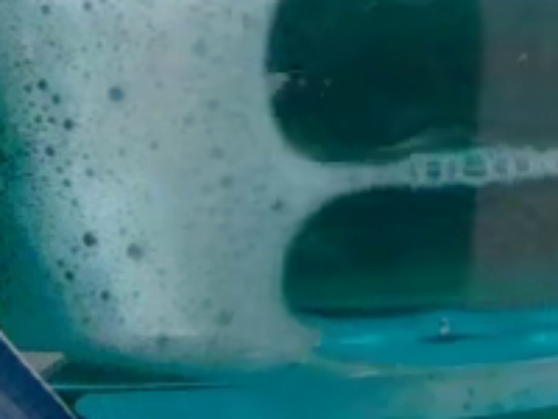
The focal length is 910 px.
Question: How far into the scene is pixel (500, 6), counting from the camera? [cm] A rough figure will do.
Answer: It's about 6 cm away.

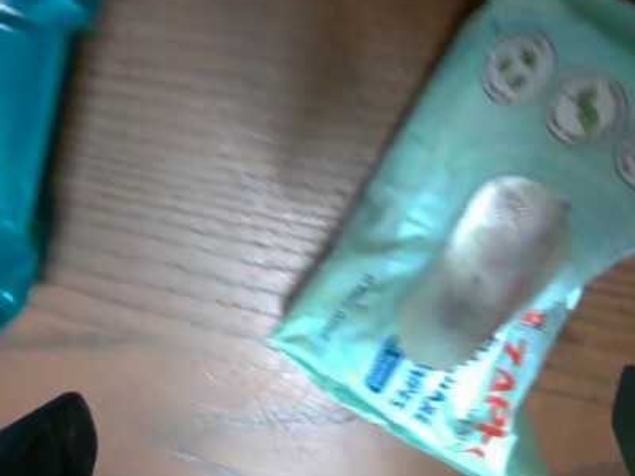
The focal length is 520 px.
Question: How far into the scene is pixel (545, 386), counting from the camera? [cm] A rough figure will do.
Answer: It's about 16 cm away.

